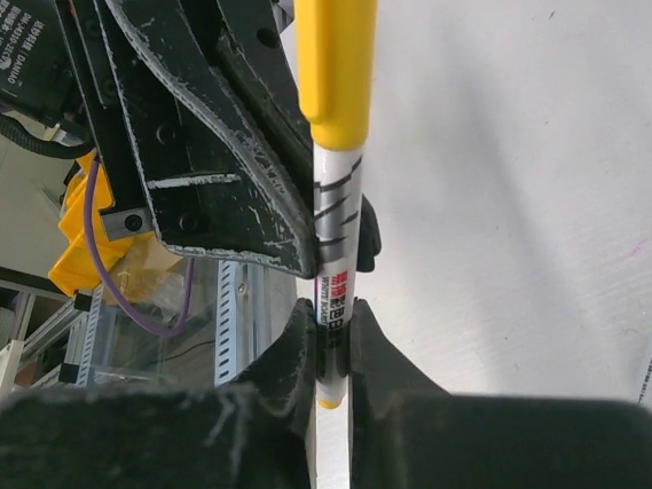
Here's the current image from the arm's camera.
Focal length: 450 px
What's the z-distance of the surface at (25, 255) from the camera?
2367 millimetres.
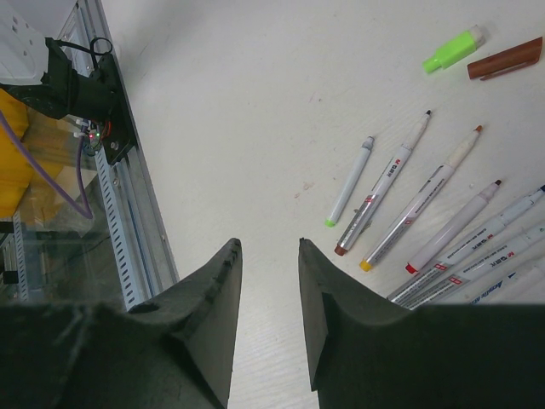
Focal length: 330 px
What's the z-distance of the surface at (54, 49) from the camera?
424 millimetres.
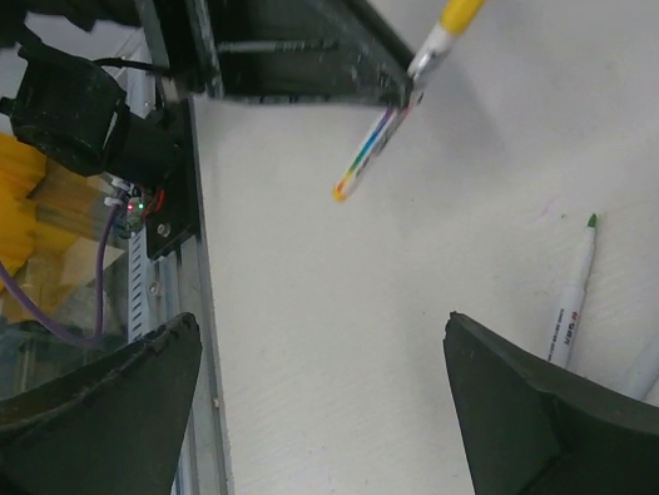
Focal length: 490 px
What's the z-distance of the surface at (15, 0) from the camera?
242 millimetres.
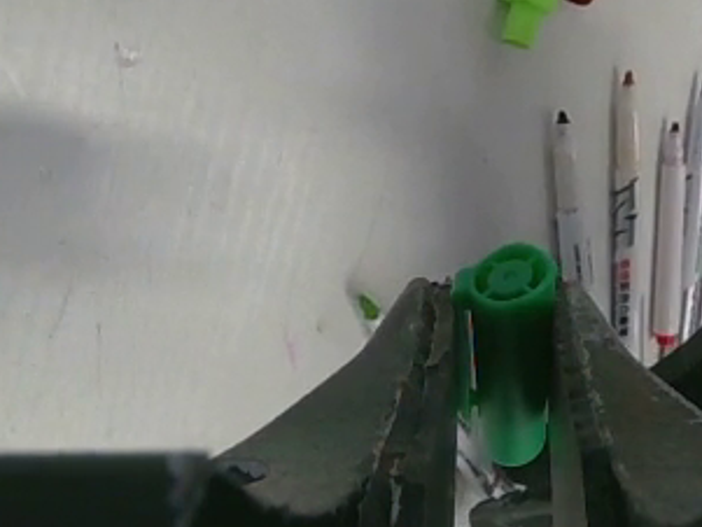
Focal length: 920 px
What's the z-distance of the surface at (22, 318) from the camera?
181 millimetres.
